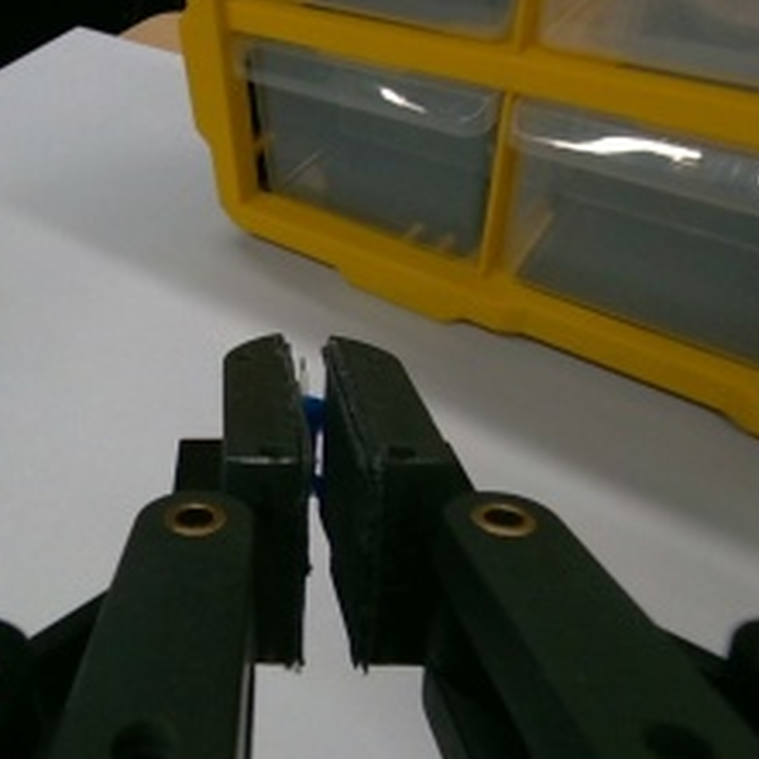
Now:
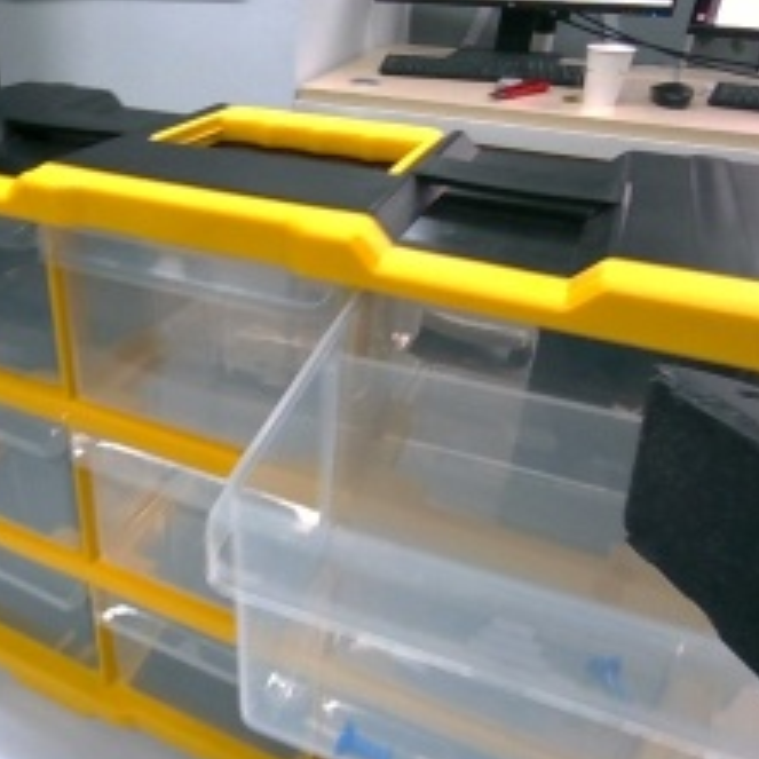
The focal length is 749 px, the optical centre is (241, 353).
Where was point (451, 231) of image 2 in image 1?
out of view
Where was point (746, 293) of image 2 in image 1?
out of view
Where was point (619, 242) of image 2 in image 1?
out of view
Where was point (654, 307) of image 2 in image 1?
out of view
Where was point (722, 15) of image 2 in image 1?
out of view
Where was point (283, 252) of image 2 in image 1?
out of view
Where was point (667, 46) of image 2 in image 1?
out of view
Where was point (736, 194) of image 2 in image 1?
out of view
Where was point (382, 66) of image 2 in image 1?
out of view
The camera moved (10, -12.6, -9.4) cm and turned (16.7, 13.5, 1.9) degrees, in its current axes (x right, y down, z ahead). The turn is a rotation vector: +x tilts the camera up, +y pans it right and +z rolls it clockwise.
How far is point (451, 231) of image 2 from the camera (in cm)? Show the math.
Same point in image 1: out of view, so can't triangulate
Depth ≈ 23.7 cm
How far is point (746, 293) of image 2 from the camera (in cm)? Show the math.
Same point in image 1: out of view, so can't triangulate
Depth ≈ 17.9 cm
